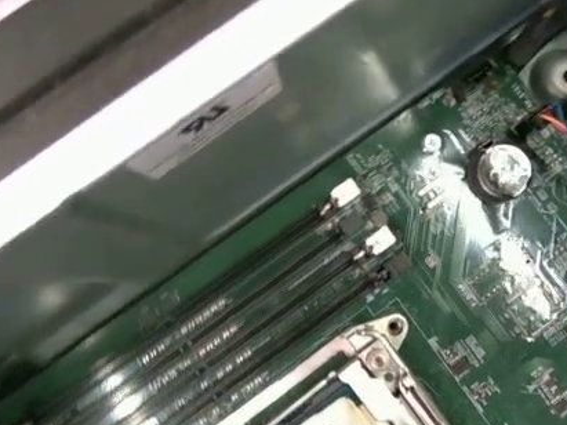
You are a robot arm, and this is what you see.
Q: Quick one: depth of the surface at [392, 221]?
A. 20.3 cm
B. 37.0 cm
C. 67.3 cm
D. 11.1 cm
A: A
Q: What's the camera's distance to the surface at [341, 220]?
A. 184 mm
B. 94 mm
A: A
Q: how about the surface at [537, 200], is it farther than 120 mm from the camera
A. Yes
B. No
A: A
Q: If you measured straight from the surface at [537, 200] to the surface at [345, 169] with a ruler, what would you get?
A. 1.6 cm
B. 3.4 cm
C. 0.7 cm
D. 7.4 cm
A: D
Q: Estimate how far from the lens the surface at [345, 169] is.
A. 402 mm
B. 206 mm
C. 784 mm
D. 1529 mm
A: B
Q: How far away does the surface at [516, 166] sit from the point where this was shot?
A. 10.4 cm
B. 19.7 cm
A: B
